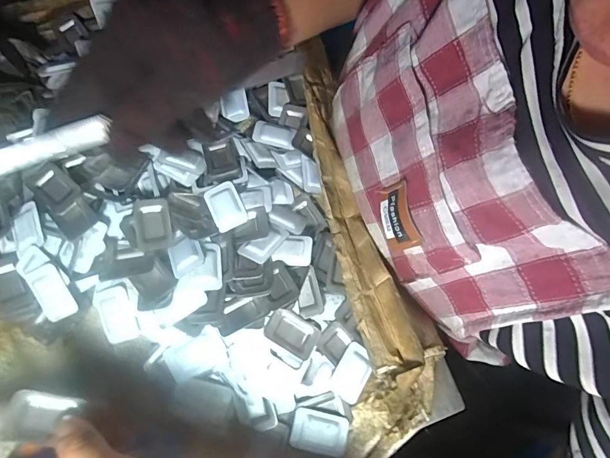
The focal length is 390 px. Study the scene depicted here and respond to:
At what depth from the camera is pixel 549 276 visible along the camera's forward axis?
0.210 metres

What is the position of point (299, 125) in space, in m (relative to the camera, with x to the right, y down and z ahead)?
(-0.005, -0.098, 0.373)

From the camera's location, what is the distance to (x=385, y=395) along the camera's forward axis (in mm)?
292

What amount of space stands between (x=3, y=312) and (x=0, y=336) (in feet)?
0.053

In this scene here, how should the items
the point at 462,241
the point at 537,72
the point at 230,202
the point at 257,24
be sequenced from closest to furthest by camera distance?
the point at 537,72 → the point at 462,241 → the point at 257,24 → the point at 230,202

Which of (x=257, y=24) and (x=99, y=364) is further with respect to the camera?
(x=99, y=364)

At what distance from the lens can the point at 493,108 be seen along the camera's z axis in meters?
0.211

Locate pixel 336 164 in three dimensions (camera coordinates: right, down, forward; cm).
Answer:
(2.7, -5.6, 34.2)

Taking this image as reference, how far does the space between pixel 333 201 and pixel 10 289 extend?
25.4 cm

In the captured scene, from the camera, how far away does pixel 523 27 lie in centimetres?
19.8

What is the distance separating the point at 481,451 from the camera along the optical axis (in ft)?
0.971

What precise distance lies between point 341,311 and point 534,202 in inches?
6.59

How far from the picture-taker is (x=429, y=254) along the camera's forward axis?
0.253 meters

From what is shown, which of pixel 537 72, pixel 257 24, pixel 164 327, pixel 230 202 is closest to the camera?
pixel 537 72

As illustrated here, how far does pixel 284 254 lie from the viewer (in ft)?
1.032

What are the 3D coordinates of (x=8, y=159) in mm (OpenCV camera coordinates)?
(-175, -41, 233)

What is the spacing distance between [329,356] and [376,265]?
0.078 meters

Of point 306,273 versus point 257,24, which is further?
point 306,273

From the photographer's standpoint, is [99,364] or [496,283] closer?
[496,283]

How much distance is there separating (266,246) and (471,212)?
0.509 feet

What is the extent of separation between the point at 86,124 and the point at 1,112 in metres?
0.128

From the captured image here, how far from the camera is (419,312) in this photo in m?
0.295

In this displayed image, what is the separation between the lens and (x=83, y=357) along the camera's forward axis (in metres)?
0.294
